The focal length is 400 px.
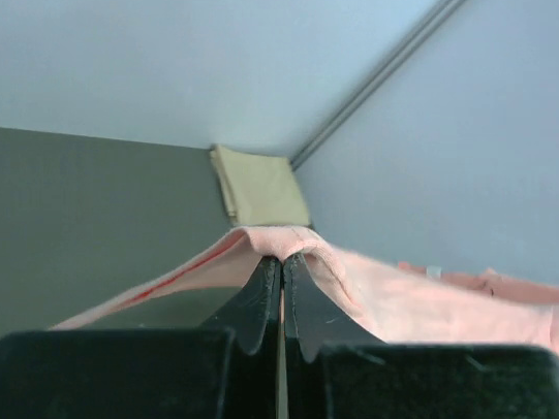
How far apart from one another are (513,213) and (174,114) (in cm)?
71.2

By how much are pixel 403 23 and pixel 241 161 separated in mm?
483

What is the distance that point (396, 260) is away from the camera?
3.176 feet

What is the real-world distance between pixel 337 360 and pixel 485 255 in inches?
35.15

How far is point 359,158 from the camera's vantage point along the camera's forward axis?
1.039 meters

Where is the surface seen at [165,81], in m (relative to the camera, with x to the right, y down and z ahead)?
(-0.215, -0.243, 0.759)

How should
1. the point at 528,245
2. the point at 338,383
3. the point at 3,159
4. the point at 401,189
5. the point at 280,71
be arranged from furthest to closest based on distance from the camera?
the point at 401,189 → the point at 280,71 → the point at 528,245 → the point at 3,159 → the point at 338,383

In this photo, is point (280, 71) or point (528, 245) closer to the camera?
point (528, 245)

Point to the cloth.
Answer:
(430, 301)

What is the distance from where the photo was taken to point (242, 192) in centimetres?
95.1

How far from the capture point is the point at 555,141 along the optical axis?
729 millimetres

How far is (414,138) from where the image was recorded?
0.927m

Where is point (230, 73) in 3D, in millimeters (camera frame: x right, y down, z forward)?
(-97, -272, 805)

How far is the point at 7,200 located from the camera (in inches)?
25.52

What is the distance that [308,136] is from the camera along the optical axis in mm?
1125

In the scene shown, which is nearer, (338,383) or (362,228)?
(338,383)

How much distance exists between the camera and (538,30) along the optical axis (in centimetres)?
74.4
